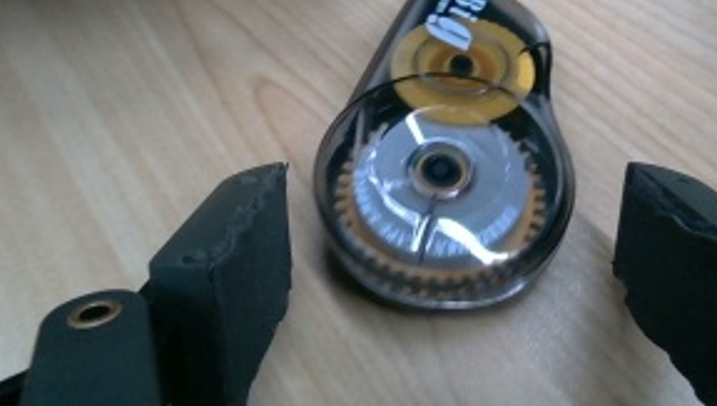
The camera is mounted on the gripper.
Would you say the correction tape dispenser seen at (444,173) sits under 20 cm away from the camera?
(1) Yes
(2) No

(1)

How far does the wooden table seen at (70,118) lie from the point of view of this shot?
(1) 13.5 cm
(2) 5.8 cm
(3) 8.8 cm

(1)

Say the depth of the point at (591,330).
(1) 14.7 cm
(2) 9.8 cm

(2)

Could you tell me how far apart the wooden table seen at (70,118) and the correction tape dispenser seen at (444,173) really are?
(1) 9.2 cm
(2) 13.5 cm
(3) 28.5 cm
(4) 19.6 cm

(1)

